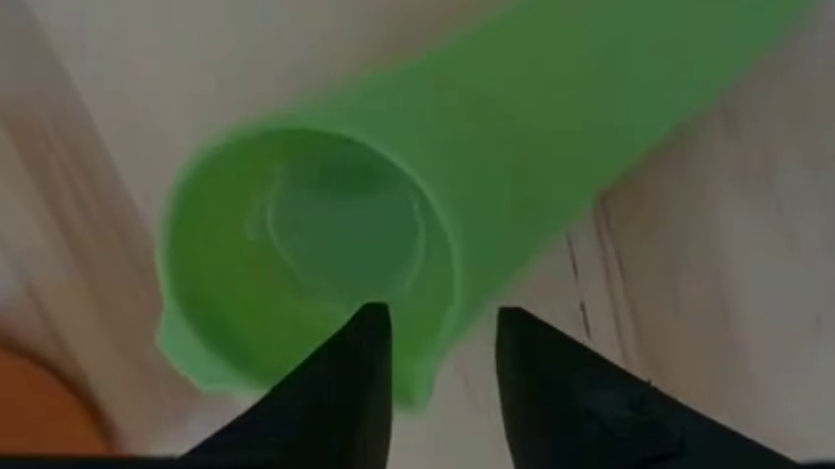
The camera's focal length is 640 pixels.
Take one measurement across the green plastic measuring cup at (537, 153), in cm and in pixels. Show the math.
Actual size ≈ 13.5 cm
Opposite edges: (168, 356), (807, 5)
Size in the image = √((807 - 168)² + (356 - 5)²) = 729 px
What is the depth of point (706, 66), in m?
0.11
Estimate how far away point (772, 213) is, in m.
0.12
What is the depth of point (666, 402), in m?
0.07
